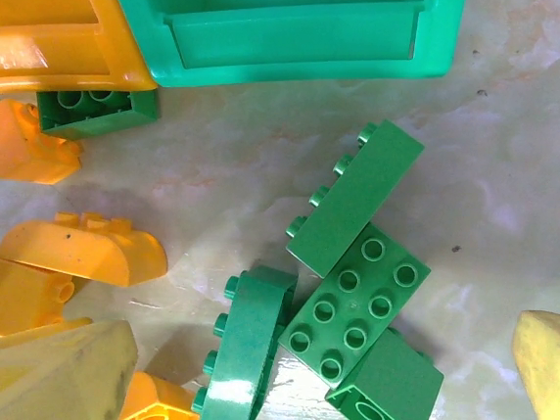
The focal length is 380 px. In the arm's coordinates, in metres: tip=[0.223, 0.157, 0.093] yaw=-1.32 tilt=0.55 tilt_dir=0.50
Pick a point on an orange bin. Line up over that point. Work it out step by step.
Orange bin: pixel (66, 38)
Spot straight below the gripper: (345, 289)
Error right in the image ≈ -0.106 m
Error up in the image ≈ 0.102 m
Image right, in the arm's axes = (cos(yaw), sin(yaw)) = (cos(-1.32), sin(-1.32)) = (0.248, -0.969)
Image up, in the arm's axes = (-sin(yaw), cos(yaw)) = (0.969, 0.248)
Move = error right * image right + error up * image up = -0.106 * (0.248, -0.969) + 0.102 * (0.969, 0.248) = (0.073, 0.128) m
Goal = tip + move = (0.223, 0.157) + (0.073, 0.128) = (0.296, 0.285) m
Distance to move = sqrt(0.073^2 + 0.128^2) = 0.147 m
Already lined up (within 0.02 m)? 0.147 >= 0.02, so no
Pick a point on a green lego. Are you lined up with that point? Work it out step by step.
Green lego: pixel (347, 205)
Spot straight below the gripper: (345, 289)
Error right in the image ≈ 0.002 m
Error up in the image ≈ 0.033 m
Image right, in the arm's axes = (cos(yaw), sin(yaw)) = (cos(-1.32), sin(-1.32)) = (0.248, -0.969)
Image up, in the arm's axes = (-sin(yaw), cos(yaw)) = (0.969, 0.248)
Move = error right * image right + error up * image up = 0.002 * (0.248, -0.969) + 0.033 * (0.969, 0.248) = (0.032, 0.006) m
Goal = tip + move = (0.223, 0.157) + (0.032, 0.006) = (0.255, 0.163) m
Distance to move = sqrt(0.032^2 + 0.006^2) = 0.033 m
Lined up (within 0.02 m)? 0.033 >= 0.02, so no
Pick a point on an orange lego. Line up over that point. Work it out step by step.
Orange lego: pixel (92, 248)
Spot straight below the gripper: (345, 289)
Error right in the image ≈ -0.104 m
Error up in the image ≈ 0.018 m
Image right, in the arm's axes = (cos(yaw), sin(yaw)) = (cos(-1.32), sin(-1.32)) = (0.248, -0.969)
Image up, in the arm's axes = (-sin(yaw), cos(yaw)) = (0.969, 0.248)
Move = error right * image right + error up * image up = -0.104 * (0.248, -0.969) + 0.018 * (0.969, 0.248) = (-0.008, 0.105) m
Goal = tip + move = (0.223, 0.157) + (-0.008, 0.105) = (0.215, 0.262) m
Distance to move = sqrt((-0.008)^2 + 0.105^2) = 0.105 m
Already lined up (within 0.02 m)? 0.105 >= 0.02, so no
